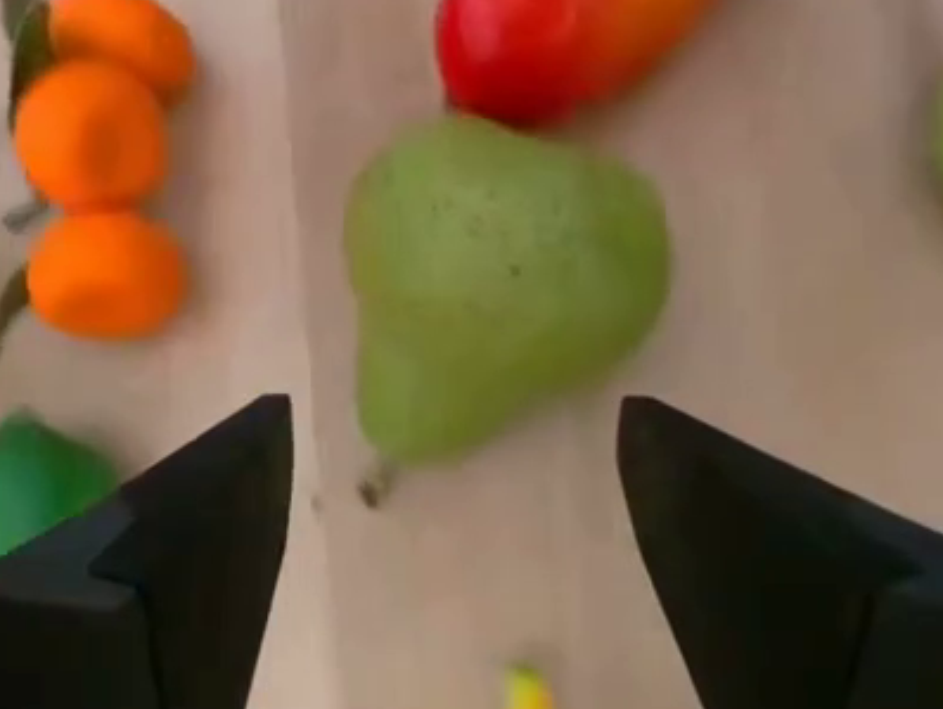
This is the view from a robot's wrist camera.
Operator: Seen from the camera, does reaching the orange fruit near <105, 259> from its left put the hand between the pear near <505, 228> and the orange fruit near <105, 259>?
Robot: No.
Operator: Suppose the arm on whichever side of the frame is closer handles the orange fruit near <105, 259>. Is that the left-side arm?
Robot: Yes.
